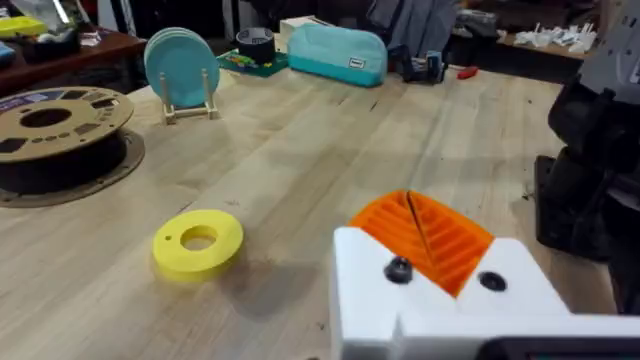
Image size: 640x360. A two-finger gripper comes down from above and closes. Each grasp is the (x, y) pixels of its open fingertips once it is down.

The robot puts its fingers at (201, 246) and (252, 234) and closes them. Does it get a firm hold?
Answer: Yes

